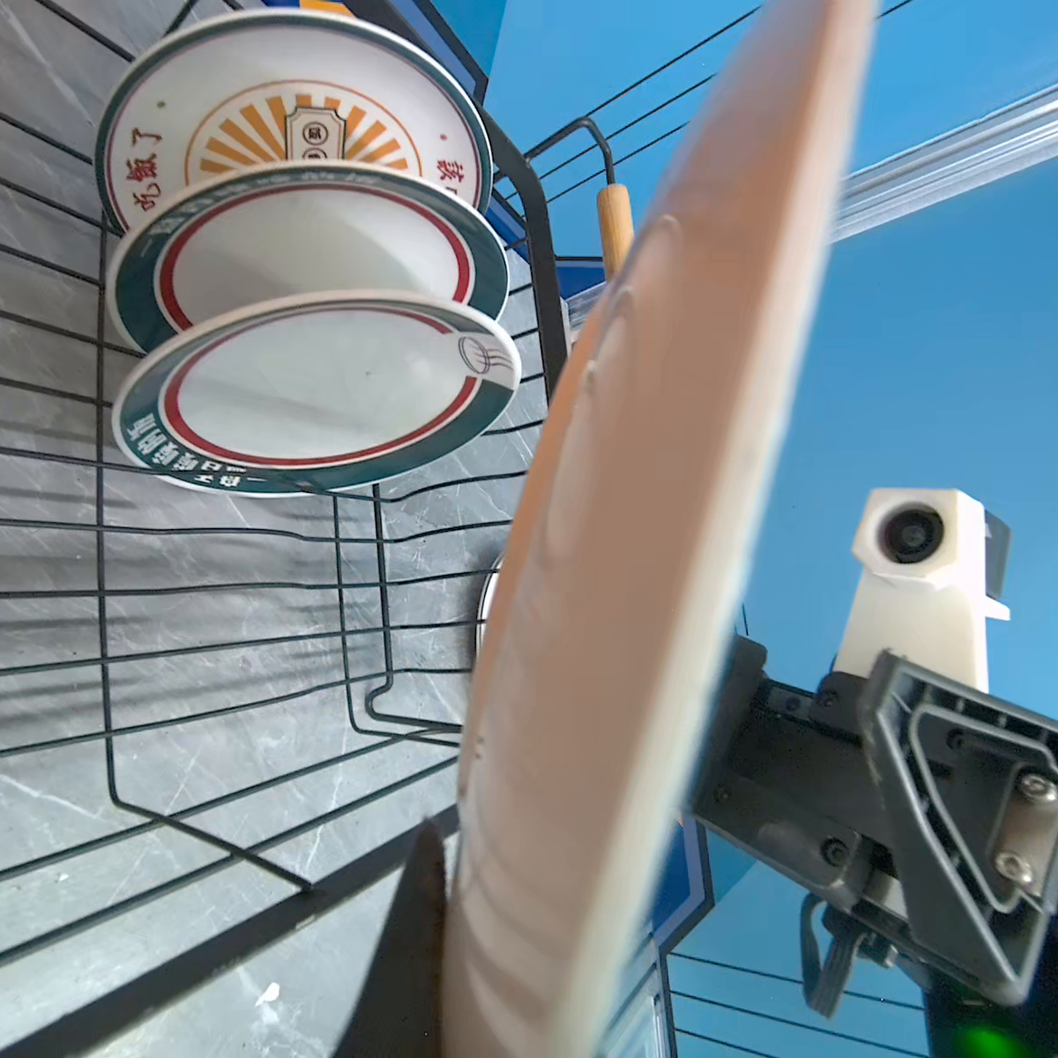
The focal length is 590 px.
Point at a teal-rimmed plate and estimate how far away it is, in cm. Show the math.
Position in the image: (288, 229)
Edge pixels: (110, 266), (492, 230)
Span in the image = √((492 − 110)² + (266 − 230)²) = 384 px
Physical span ≈ 15.0 cm
Depth = focal length × physical span / span in the image = 590 × 15.0 / 384 = 23.0 cm
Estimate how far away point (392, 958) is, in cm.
6.6
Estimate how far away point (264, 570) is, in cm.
34.0
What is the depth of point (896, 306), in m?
0.64
